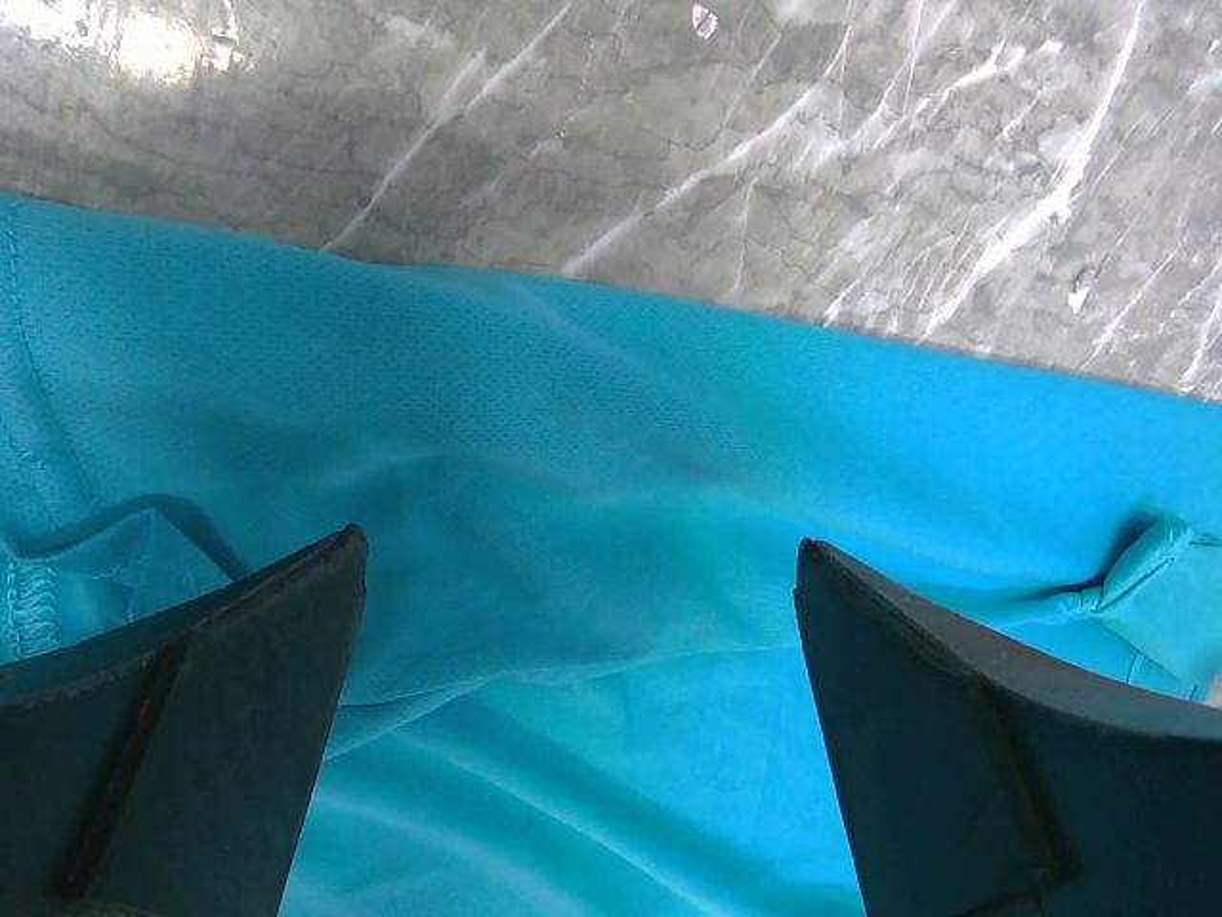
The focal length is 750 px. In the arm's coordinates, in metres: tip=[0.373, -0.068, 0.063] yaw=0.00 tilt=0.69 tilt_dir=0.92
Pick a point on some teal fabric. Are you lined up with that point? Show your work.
Teal fabric: pixel (587, 476)
Going straight down, the gripper lands at: (503, 475)
Offset right in the picture ~ 0.023 m
Offset up in the picture ~ -0.004 m
Picture right, in the arm's axes = (cos(yaw), sin(yaw)) = (cos(0.00), sin(0.00)) = (1.000, 0.000)
Picture up, in the arm's axes = (-sin(yaw), cos(yaw)) = (0.000, 1.000)
Move = offset right * picture right + offset up * picture up = 0.023 * (1.000, 0.000) + (-0.004) * (0.000, 1.000) = (0.023, -0.004) m
Goal = tip + move = (0.373, -0.068) + (0.023, -0.004) = (0.396, -0.072) m
Length of the move = sqrt(0.023**2 + (-0.004)**2) = 0.023 m
Lined up (within 0.02 m)? 0.023 >= 0.02, so no
